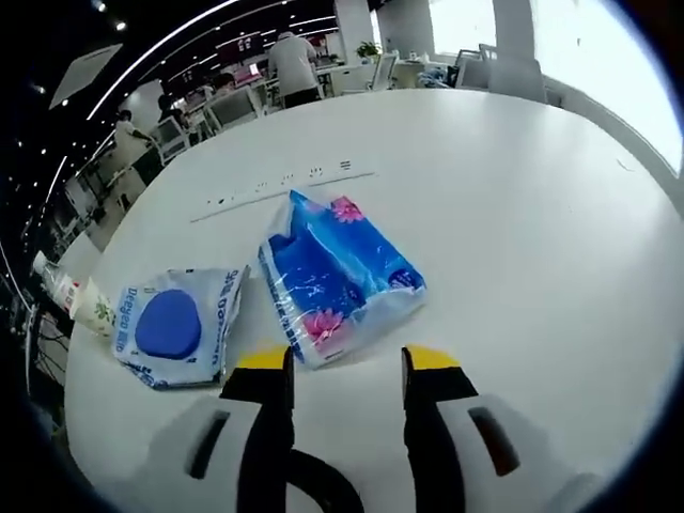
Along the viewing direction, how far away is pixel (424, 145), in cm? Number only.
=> 30.6
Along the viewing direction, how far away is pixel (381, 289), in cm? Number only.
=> 11.9
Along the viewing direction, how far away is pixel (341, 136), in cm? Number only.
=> 37.6
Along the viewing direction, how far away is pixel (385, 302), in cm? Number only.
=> 12.2
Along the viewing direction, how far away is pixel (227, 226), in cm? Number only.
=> 25.9
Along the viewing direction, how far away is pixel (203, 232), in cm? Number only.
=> 26.2
